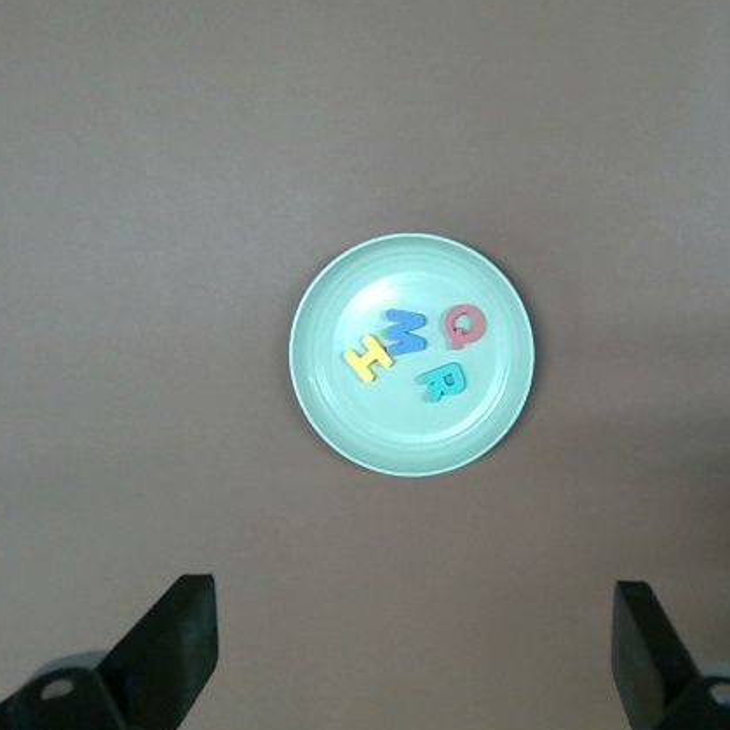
How much more forward travel do the fingers need to be level with the mint green plate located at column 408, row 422?
A: 409 millimeters B: 273 millimeters
=> A
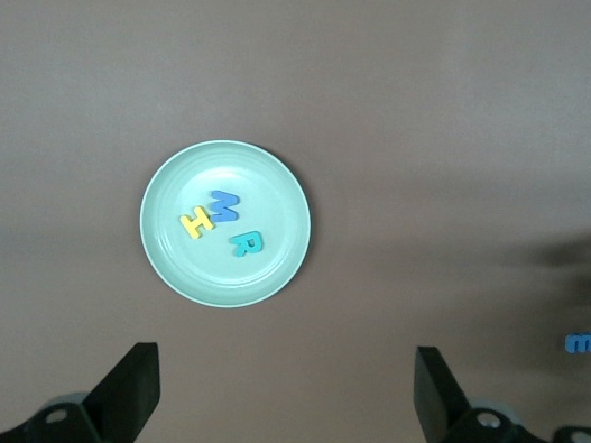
How much more forward travel do the fingers need to be level with the round mint-green plate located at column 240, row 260?
A: 609 millimeters B: 366 millimeters
=> B
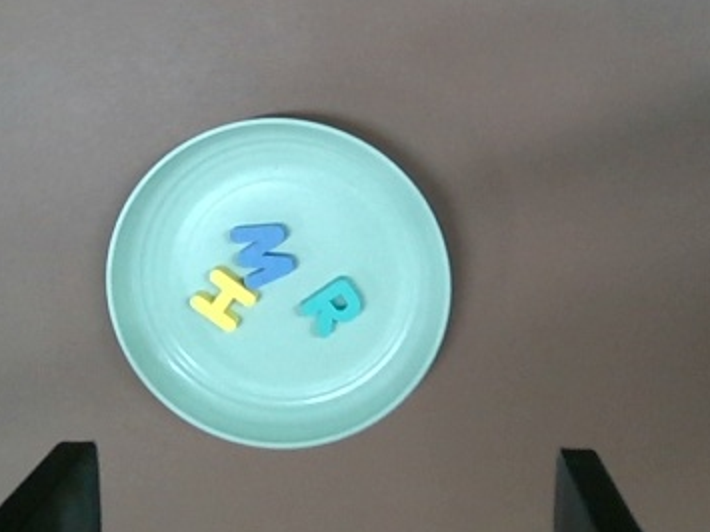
How much more forward travel do the fingers need to be level with the round mint-green plate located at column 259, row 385?
A: 310 millimeters B: 486 millimeters
=> A
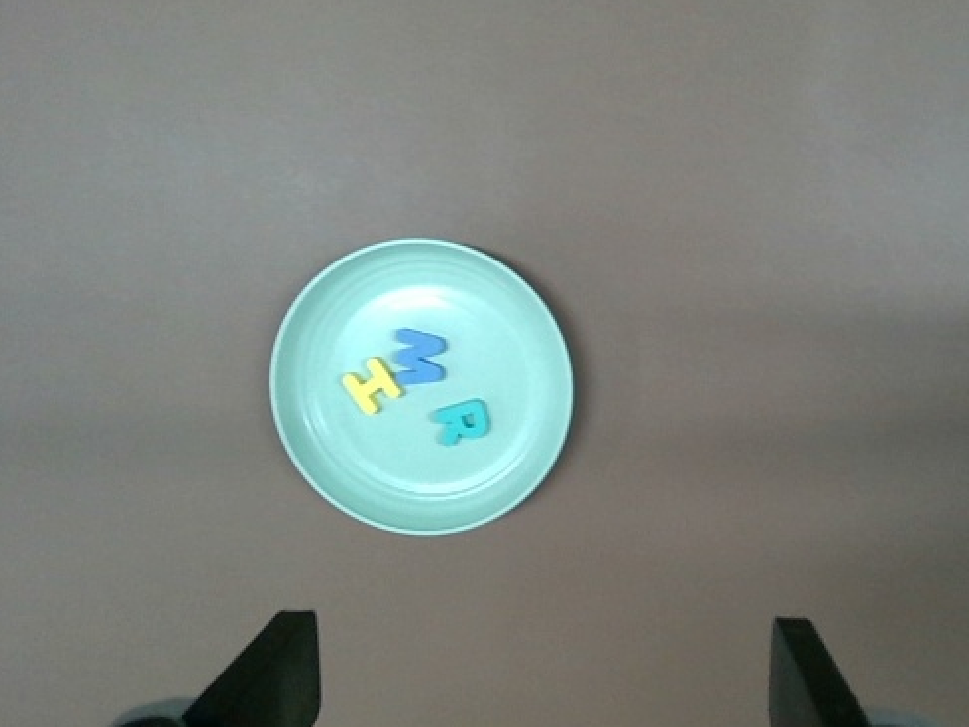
How much more forward travel do the fingers need to be level with the mint green plate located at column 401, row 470?
A: 643 millimeters B: 367 millimeters
=> B
